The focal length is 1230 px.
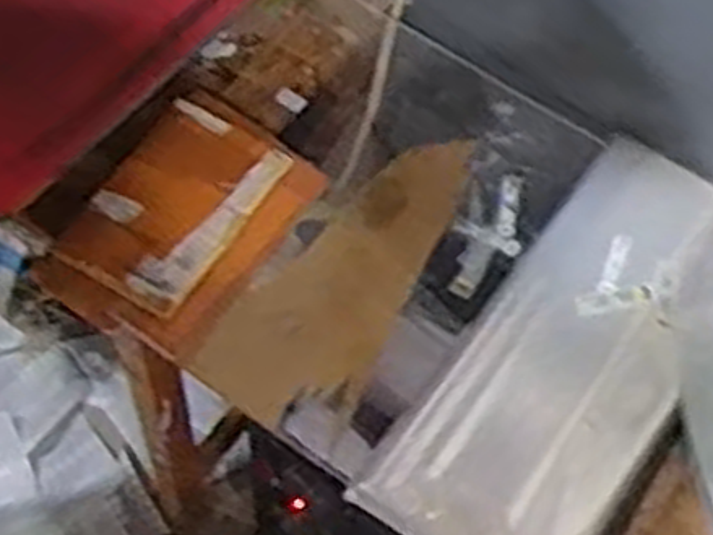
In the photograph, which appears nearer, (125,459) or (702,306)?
(702,306)

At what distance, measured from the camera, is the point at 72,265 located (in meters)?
0.905

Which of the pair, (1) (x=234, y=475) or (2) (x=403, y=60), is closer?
(2) (x=403, y=60)

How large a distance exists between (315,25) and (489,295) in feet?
0.924

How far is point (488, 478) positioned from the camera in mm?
829

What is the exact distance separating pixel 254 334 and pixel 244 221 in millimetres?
84

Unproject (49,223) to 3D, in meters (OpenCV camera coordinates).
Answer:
(-0.236, -0.034, 0.945)

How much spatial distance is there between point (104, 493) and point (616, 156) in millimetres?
910

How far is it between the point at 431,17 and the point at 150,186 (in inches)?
11.28

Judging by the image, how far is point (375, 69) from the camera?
1052mm

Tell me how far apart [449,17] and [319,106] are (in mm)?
133

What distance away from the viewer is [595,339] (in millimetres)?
874

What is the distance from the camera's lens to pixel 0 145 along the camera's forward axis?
1.226m

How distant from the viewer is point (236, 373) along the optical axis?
913 mm

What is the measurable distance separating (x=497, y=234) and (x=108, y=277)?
29.6 cm

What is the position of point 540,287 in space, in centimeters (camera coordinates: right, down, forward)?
(13.3, 1.4, 89.7)

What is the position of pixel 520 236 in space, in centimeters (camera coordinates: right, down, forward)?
(12.6, -2.4, 95.2)

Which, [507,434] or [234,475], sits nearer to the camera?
[507,434]

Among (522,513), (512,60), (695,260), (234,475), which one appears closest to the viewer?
(522,513)

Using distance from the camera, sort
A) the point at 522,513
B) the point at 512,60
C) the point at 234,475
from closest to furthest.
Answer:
the point at 522,513
the point at 512,60
the point at 234,475

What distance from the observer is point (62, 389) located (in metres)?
1.679

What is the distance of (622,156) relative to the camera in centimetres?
96.8

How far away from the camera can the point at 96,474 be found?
5.424 feet
